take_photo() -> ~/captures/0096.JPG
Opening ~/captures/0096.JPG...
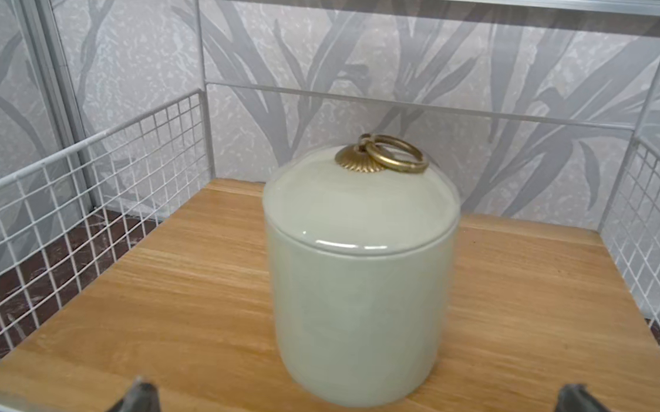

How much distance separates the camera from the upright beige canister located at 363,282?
Around 13.1 cm.
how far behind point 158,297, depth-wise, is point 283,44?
I'd say 33.3 cm.
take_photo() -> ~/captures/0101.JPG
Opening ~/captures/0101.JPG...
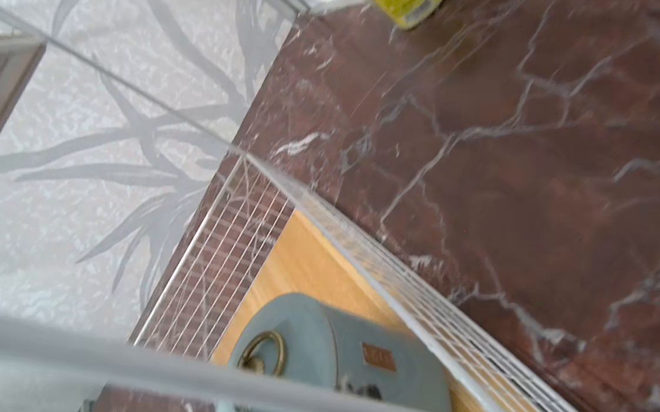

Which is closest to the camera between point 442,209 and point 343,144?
It's point 442,209.
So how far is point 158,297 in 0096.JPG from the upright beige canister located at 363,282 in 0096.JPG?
Straight line: 13.7 cm.
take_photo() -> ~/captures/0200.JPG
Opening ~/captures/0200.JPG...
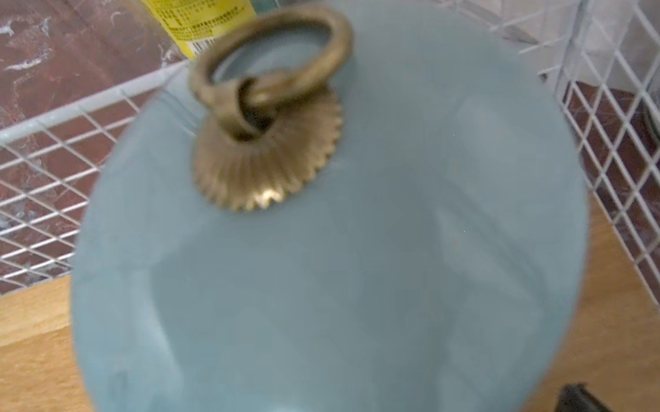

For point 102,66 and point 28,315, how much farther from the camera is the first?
It's 7.5 cm deeper.
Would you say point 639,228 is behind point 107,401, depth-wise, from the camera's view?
Yes.
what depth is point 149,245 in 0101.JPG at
Point 149,245 in 0101.JPG sits about 70.0 cm away.
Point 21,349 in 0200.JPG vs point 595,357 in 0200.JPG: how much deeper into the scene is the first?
It's 6.4 cm farther away.
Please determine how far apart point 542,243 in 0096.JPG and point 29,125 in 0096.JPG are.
I'd say 75.2 cm.
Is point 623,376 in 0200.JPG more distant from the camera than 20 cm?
No.
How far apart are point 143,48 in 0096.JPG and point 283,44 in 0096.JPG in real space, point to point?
22.9 cm
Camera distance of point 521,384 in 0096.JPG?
It's 17.3 cm away.
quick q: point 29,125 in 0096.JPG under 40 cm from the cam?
No.
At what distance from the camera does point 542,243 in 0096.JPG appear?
About 25.5 cm.
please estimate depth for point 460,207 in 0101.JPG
The depth is 25.6 cm.
